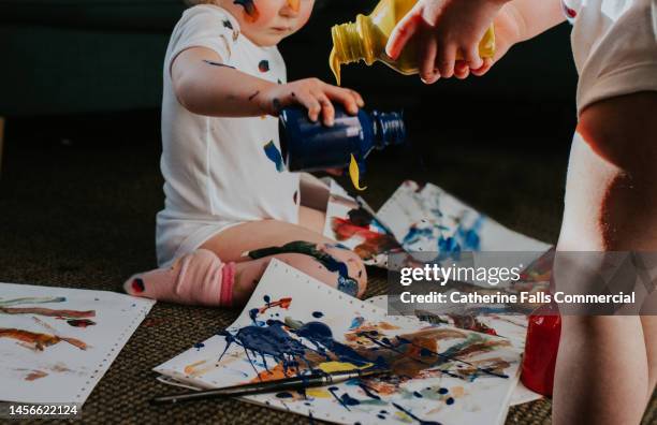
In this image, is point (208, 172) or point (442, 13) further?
point (208, 172)

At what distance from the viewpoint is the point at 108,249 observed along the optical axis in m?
1.00

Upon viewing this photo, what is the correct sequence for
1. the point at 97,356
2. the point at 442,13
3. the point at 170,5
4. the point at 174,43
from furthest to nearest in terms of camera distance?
the point at 170,5 > the point at 174,43 > the point at 97,356 > the point at 442,13

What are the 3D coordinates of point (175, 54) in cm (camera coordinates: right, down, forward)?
(-16, -16, 80)

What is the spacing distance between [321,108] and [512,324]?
33cm

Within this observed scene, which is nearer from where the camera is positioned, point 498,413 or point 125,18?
point 498,413

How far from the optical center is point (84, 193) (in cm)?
123

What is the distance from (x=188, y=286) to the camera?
813 millimetres

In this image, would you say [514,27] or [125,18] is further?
[125,18]

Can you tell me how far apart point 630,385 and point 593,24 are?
0.81 ft

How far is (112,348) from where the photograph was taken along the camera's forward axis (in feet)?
2.30

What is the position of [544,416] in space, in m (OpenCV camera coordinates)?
(0.18, 0.17, 0.64)

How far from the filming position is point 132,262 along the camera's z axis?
95 centimetres

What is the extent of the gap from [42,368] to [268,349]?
0.19 m

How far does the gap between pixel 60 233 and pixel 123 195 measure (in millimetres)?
193

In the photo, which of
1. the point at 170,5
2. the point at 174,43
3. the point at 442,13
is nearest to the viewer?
the point at 442,13

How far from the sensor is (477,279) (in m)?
0.92

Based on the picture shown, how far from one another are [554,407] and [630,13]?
0.27 meters

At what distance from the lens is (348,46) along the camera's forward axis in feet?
2.12

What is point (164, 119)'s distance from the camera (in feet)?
2.92

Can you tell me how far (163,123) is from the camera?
89 centimetres

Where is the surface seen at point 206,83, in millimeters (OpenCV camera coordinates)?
(-114, -121, 723)

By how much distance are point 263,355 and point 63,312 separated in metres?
0.22
